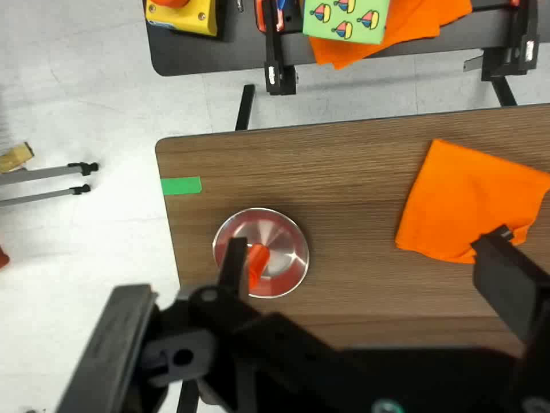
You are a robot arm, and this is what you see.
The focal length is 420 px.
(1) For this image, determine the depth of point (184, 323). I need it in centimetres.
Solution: Approximately 11.2 cm.
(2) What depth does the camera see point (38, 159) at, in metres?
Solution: About 1.495 m from the camera.
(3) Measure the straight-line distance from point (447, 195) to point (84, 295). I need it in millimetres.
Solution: 1505 mm
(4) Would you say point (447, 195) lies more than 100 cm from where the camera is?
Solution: No.
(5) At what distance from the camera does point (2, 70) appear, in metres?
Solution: About 1.417 m from the camera.
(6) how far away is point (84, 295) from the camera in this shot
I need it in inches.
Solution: Depth: 65.0 in.
